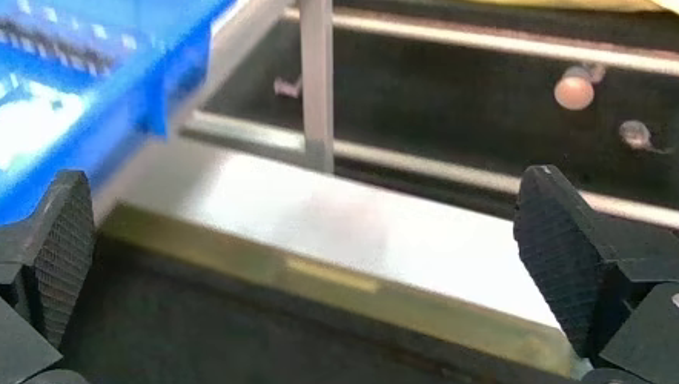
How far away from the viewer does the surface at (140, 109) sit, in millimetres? ~338mm
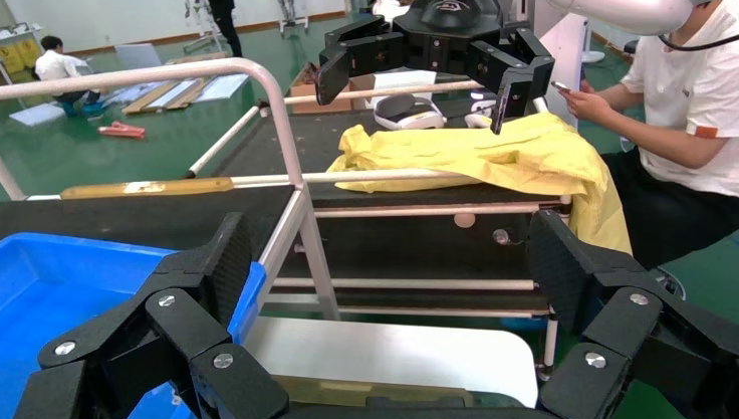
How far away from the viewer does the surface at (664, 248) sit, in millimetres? ~1113mm
